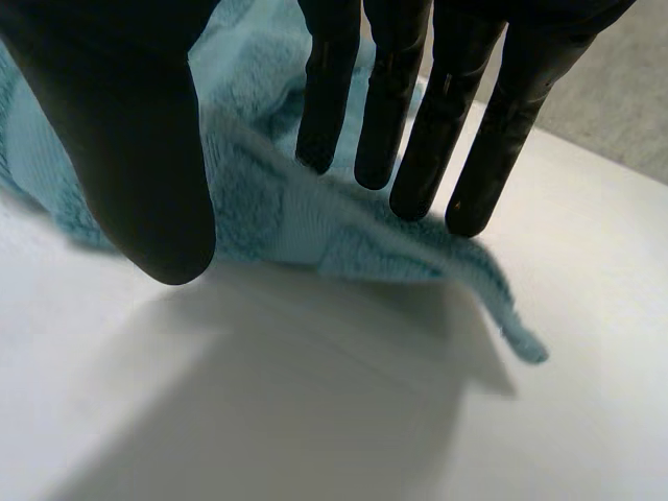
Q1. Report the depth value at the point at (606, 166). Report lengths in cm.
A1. 51.0

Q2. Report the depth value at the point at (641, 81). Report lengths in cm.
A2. 49.1

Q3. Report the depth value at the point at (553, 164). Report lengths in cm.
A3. 47.3

